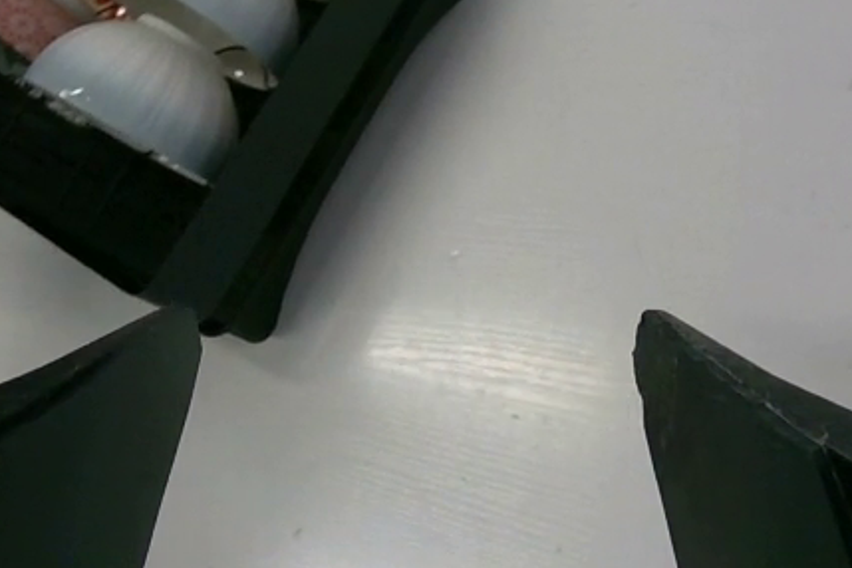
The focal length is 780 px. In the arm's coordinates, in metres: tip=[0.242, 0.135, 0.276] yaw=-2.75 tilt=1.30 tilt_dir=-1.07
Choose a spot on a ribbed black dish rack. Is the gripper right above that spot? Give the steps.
Ribbed black dish rack: at (213, 249)
Going straight down, the gripper lands at: (638, 472)
Offset right in the picture ≈ -0.198 m
Offset up in the picture ≈ 0.111 m
Picture right, in the arm's axes = (cos(yaw), sin(yaw)) = (cos(-2.75), sin(-2.75)) = (-0.924, -0.382)
Picture up, in the arm's axes = (-sin(yaw), cos(yaw)) = (0.382, -0.924)
Move = offset right · picture right + offset up · picture up = -0.198 · (-0.924, -0.382) + 0.111 · (0.382, -0.924) = (0.225, -0.027) m
New position = tip + move = (0.242, 0.135) + (0.225, -0.027) = (0.467, 0.108) m
Distance to move = √(0.225² + (-0.027)²) = 0.227 m
Lined up (within 0.02 m)? 0.227 ≥ 0.02, so no
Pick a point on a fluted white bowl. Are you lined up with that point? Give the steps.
Fluted white bowl: at (134, 76)
Going straight down, the gripper lands at: (638, 472)
Offset right in the picture ≈ -0.210 m
Offset up in the picture ≈ 0.184 m
Picture right, in the arm's axes = (cos(yaw), sin(yaw)) = (cos(-2.75), sin(-2.75)) = (-0.924, -0.382)
Picture up, in the arm's axes = (-sin(yaw), cos(yaw)) = (0.382, -0.924)
Move = offset right · picture right + offset up · picture up = -0.210 · (-0.924, -0.382) + 0.184 · (0.382, -0.924) = (0.264, -0.090) m
New position = tip + move = (0.242, 0.135) + (0.264, -0.090) = (0.506, 0.045) m
Distance to move = √(0.264² + (-0.090)²) = 0.279 m
Lined up (within 0.02 m)? 0.279 ≥ 0.02, so no
